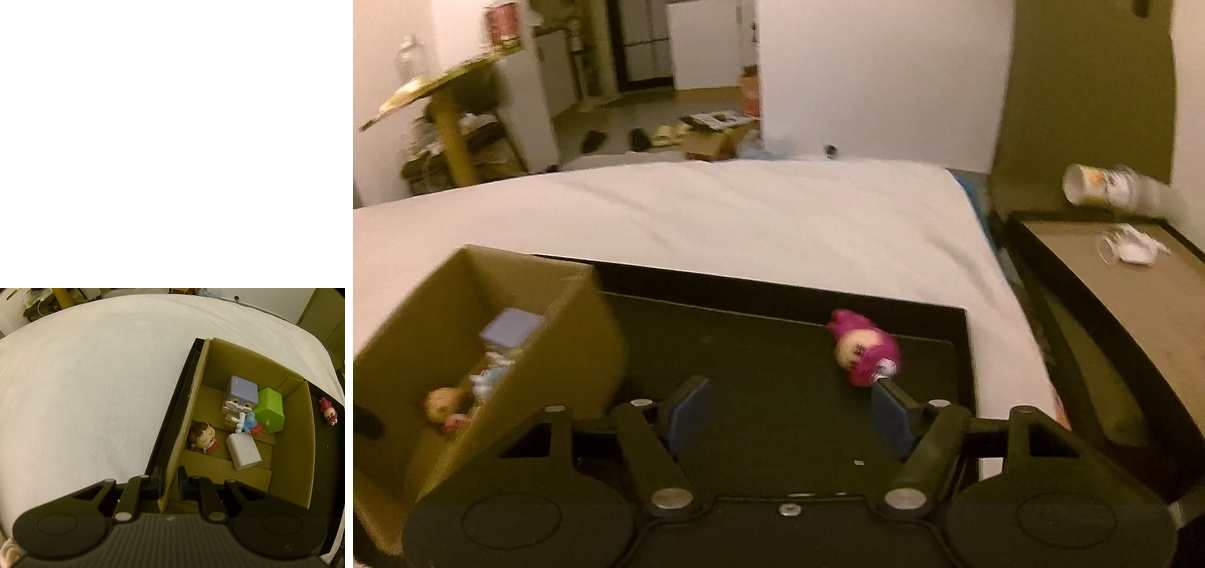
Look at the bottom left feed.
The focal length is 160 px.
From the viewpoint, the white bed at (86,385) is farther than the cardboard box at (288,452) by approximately 9.1 centimetres.
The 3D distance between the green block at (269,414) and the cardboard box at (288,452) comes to 5.5 centimetres.
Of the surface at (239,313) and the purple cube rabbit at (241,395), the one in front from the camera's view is the purple cube rabbit at (241,395).
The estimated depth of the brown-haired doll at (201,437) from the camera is 18.0 centimetres.
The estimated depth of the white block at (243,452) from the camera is 17.4 centimetres.
